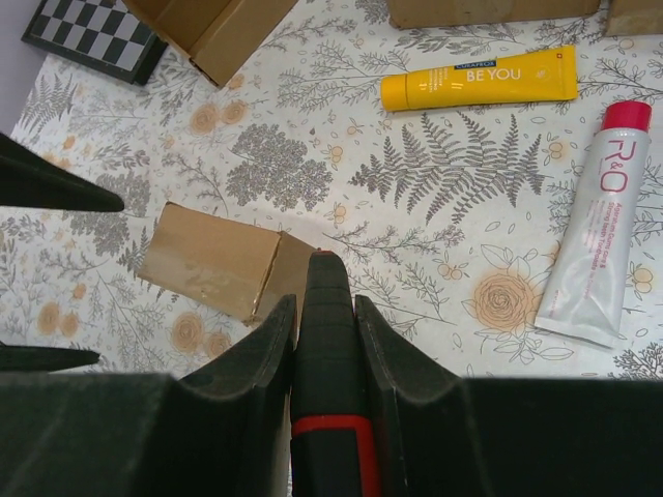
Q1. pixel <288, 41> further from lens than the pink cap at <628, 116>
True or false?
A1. true

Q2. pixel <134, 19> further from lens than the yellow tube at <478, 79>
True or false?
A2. true

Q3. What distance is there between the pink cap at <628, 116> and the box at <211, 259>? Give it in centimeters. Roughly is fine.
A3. Approximately 29 cm.

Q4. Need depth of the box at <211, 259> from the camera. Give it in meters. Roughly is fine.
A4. That's 0.28 m.

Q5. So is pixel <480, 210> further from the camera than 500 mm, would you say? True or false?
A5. false

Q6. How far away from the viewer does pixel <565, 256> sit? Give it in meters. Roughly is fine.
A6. It's roughly 0.27 m from the lens.

